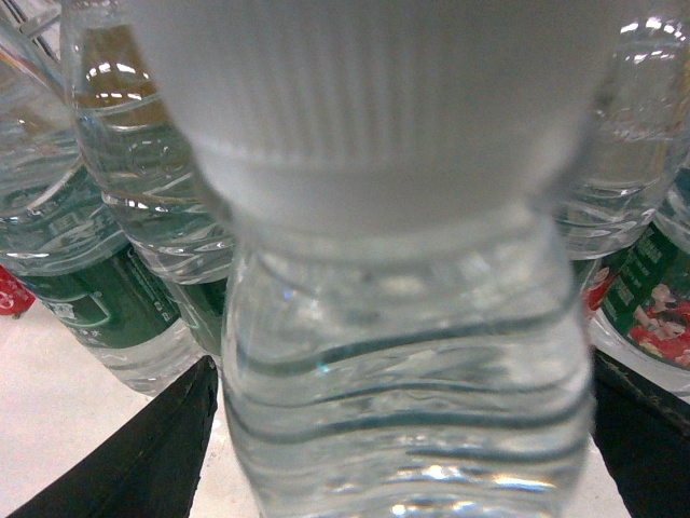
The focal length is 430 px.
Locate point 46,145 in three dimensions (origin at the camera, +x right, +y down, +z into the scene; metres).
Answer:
(-0.101, -0.041, 0.142)

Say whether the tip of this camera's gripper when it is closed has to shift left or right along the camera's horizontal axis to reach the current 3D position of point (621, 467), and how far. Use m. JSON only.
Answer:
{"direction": "right", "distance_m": 0.044}

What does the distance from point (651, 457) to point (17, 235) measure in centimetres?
19.9

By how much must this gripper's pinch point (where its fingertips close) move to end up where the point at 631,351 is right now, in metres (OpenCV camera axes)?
(0.108, 0.012, 0.078)

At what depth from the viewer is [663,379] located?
180 millimetres

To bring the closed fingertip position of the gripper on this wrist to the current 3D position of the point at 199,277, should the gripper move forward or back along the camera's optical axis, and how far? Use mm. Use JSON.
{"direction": "forward", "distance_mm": 58}

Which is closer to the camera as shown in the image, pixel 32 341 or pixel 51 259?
pixel 51 259

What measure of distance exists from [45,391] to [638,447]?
1.050 ft

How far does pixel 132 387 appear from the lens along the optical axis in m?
0.259

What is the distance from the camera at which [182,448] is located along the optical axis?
8.2cm

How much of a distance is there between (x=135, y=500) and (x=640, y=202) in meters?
0.151

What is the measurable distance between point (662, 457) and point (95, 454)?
9.6 cm

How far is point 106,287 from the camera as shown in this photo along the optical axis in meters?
0.181

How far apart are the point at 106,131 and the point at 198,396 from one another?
9.5 centimetres

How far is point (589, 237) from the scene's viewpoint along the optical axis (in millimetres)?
142

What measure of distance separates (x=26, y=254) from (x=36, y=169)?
0.126ft

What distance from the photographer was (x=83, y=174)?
0.499ft

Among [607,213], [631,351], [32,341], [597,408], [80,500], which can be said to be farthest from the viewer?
[32,341]

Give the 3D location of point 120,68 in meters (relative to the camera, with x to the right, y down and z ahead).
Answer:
(-0.067, -0.058, 0.123)

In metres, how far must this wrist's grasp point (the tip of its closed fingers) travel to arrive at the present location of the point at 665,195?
0.104

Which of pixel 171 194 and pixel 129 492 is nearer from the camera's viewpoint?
pixel 129 492

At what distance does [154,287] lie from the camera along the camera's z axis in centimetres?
19.8

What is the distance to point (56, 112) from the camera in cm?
14.1

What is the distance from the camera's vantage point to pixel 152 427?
0.247 feet

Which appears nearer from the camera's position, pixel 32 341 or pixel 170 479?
pixel 170 479

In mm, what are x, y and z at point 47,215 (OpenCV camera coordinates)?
(-109, -19, 153)

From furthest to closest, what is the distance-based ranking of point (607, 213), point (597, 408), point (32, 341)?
point (32, 341), point (607, 213), point (597, 408)
